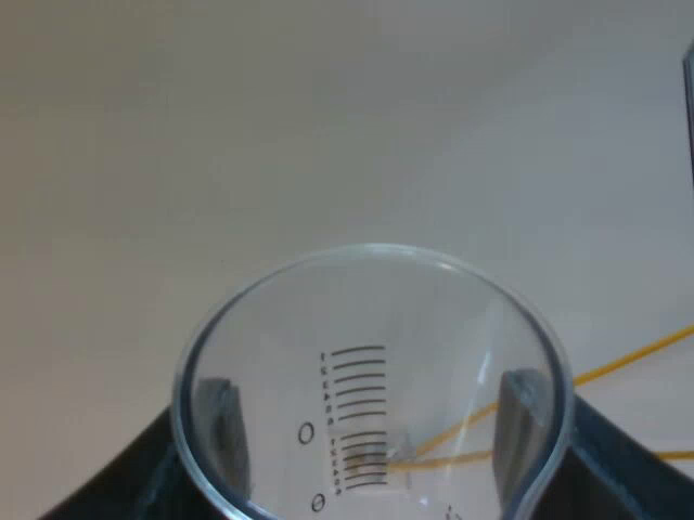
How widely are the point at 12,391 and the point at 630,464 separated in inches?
31.54

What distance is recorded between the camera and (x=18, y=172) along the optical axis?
2.491ft

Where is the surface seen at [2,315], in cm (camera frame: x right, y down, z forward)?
(-40.3, 4.5, 75.8)

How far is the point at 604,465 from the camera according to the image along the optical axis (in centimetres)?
8.6

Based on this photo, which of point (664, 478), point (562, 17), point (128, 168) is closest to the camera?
point (664, 478)

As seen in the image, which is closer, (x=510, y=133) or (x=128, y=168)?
(x=128, y=168)

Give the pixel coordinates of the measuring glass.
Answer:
[375, 358]

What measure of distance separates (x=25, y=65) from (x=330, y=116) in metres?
0.356

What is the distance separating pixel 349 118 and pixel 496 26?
0.235 metres

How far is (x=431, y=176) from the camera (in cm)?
87.6

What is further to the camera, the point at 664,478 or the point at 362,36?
the point at 362,36

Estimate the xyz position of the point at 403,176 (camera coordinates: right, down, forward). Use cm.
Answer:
(6.4, -13.3, 86.8)

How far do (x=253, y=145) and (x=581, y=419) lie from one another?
2.476ft

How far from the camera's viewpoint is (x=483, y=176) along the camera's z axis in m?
0.886

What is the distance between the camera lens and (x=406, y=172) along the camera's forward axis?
0.869 meters

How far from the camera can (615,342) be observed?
2.911 feet

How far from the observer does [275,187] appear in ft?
2.683

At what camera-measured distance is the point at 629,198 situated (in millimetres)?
893
